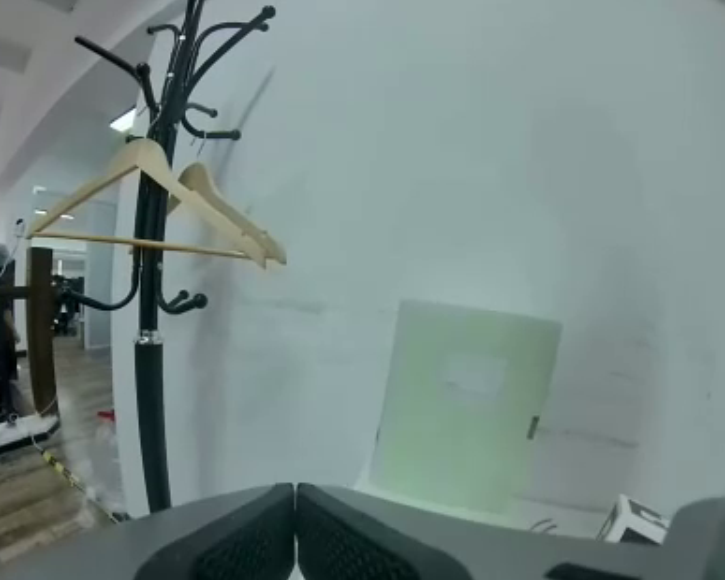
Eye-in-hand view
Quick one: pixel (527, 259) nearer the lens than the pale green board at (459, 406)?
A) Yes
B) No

B

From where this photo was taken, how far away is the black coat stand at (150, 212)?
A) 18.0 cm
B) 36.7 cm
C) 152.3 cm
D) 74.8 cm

B

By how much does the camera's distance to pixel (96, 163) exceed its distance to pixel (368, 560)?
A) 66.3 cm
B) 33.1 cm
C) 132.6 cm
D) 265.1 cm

D

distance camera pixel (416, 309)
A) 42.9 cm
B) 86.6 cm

A

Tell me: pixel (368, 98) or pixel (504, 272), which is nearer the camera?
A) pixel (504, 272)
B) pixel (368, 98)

A

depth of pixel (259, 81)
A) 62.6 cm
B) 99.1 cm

A

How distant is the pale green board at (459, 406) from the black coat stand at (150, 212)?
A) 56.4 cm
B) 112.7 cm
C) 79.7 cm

A

